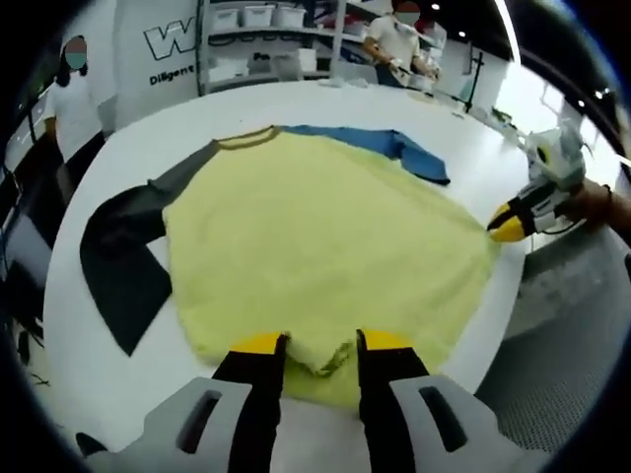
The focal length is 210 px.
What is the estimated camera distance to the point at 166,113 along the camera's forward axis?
53.7 cm

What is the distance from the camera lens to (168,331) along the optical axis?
0.12m

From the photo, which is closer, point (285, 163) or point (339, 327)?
point (339, 327)

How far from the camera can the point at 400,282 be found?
17.3 centimetres

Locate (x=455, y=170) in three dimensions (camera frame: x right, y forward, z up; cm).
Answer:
(27.7, 34.7, 13.3)

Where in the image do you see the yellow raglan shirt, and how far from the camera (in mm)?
(315, 236), 198 mm

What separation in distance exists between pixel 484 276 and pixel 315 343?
0.661 ft

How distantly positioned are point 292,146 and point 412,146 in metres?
0.23

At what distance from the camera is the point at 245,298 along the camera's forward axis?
0.15 metres

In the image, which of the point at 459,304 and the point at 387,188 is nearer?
the point at 459,304

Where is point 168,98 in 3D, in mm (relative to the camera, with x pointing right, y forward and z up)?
(-1684, 1461, 1530)

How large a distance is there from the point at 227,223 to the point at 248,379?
164 mm

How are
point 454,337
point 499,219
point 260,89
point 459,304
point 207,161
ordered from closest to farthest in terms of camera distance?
point 454,337 < point 459,304 < point 499,219 < point 207,161 < point 260,89

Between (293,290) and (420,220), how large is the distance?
16.9cm

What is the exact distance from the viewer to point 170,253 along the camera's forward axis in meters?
0.15

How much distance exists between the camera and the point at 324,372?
0.395 feet

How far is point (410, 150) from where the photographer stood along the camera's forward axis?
1.143 feet

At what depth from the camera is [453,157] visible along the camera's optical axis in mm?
396
